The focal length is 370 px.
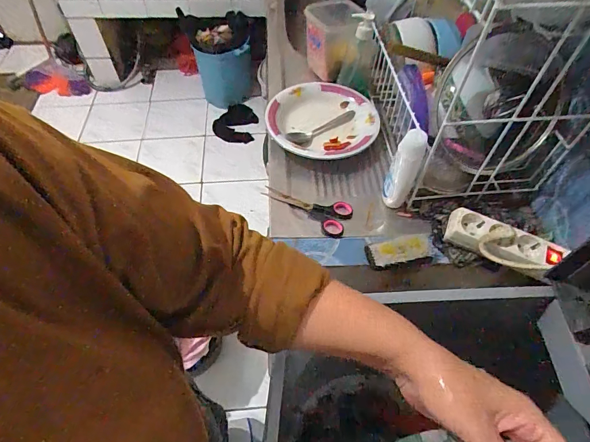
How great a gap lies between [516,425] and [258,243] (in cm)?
22.3

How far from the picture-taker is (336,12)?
0.684 metres

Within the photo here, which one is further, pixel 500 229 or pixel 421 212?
pixel 421 212

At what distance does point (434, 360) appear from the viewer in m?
0.263

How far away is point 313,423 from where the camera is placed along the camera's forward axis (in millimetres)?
525

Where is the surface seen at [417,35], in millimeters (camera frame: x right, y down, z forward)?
(233, -351, 691)

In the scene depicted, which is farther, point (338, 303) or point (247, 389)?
point (247, 389)

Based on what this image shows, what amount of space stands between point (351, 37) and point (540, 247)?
0.520 meters

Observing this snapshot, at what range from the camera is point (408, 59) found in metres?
0.586

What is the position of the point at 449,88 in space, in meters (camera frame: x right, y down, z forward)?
(0.231, -0.199, 0.545)

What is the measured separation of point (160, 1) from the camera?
1684 millimetres

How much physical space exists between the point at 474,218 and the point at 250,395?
0.928 m

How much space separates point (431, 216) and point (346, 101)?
29.3cm

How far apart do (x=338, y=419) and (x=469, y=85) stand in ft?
1.724

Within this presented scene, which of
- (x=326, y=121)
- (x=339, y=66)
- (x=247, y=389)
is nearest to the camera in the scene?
(x=326, y=121)

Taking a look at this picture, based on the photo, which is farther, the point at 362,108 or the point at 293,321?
the point at 362,108

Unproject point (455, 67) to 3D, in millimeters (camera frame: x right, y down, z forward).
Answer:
(226, -217, 515)

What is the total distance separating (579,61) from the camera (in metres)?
0.433

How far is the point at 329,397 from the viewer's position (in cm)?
53.3

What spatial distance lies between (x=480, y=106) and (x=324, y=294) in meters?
0.447

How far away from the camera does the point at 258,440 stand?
3.401ft

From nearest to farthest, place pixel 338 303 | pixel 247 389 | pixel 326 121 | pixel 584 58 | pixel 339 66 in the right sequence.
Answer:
pixel 338 303 < pixel 584 58 < pixel 326 121 < pixel 339 66 < pixel 247 389

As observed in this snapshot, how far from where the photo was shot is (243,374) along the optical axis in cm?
118.9
